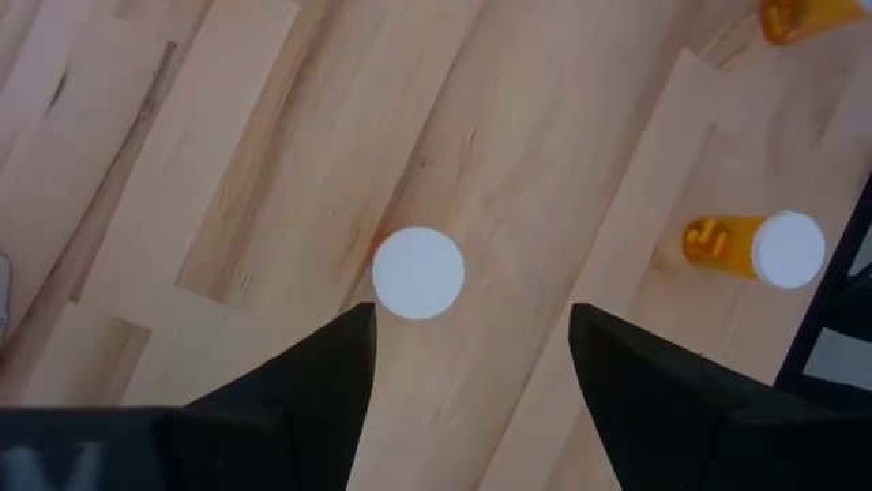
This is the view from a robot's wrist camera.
Between saying the bottle @ (795,19) is on the photo's right and saying it is on the photo's left, which is accurate, the second or the first? Return JSON. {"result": "the first"}
If this picture were projected onto a screen, which side would the white cap @ (788,253) be on for the audience in front: right or left? Return JSON. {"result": "right"}
If this photo were printed on thin paper and viewed from the front, which side would the bottle @ (795,19) be on, left or right? Return JSON. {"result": "right"}
